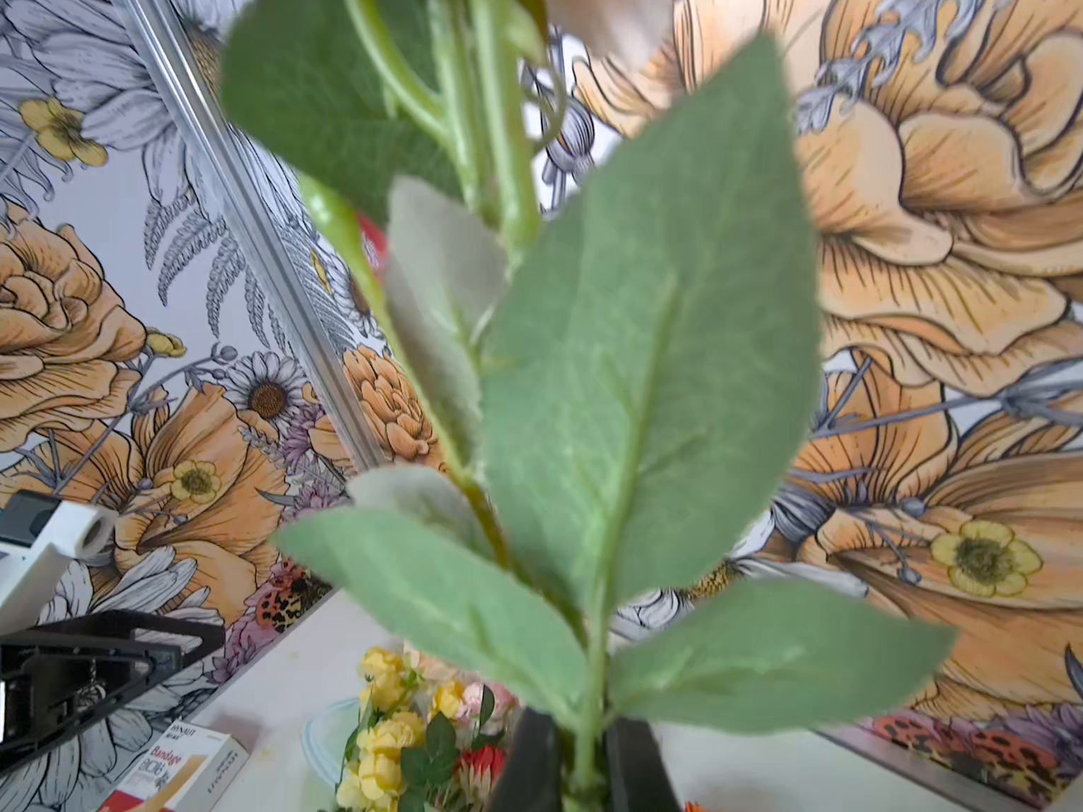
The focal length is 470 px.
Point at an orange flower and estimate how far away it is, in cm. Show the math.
Location: (186, 475)
Endpoints: (147, 412), (212, 607)
Apparent size = sqrt((212 - 147)^2 + (607 - 412)^2) = 206 px
Real size: about 28.0 cm
Distance from the camera = focal length * real size / apparent size = 470 * 28.0 / 206 = 63.9 cm
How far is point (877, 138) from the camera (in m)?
0.261
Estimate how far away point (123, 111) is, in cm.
55.7
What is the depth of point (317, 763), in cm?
55.2
